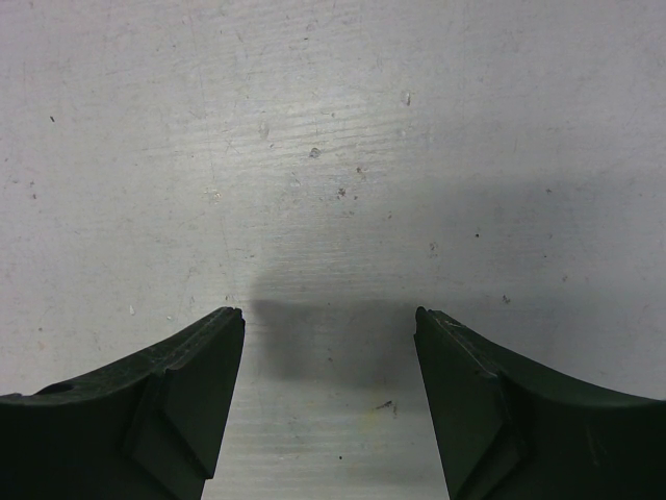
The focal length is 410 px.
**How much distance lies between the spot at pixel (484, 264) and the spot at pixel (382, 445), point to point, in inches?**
It's about 3.2 in.

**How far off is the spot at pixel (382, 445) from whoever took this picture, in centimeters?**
Depth: 16.2 cm.

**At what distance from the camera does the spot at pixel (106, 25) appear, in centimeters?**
Depth: 15.8 cm.

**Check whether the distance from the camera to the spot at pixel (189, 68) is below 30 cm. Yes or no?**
Yes.

